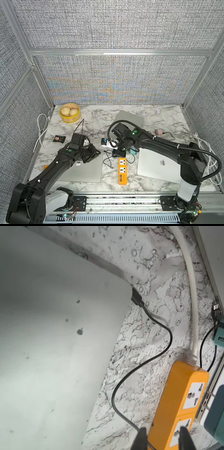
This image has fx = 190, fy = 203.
Can you measure the orange power strip near (178, 408) to the spot at (146, 401)? Round it.
Approx. 0.04 m
Is the orange power strip near (178, 408) less than 0.33 m out from the lens? (yes/no)
Yes
Distance from the spot at (218, 296) to the spot at (100, 413)? Round it.
Approx. 0.19 m
How far from the camera would you say the spot at (179, 353) is? Round it.
Approx. 0.23 m
Can you tell how much farther the camera is from the spot at (146, 401) than from the spot at (100, 413)? Round it.
Approx. 0.03 m
Give an estimate of the distance between the spot at (39, 373) and the spot at (184, 278). Round it.
Approx. 0.16 m
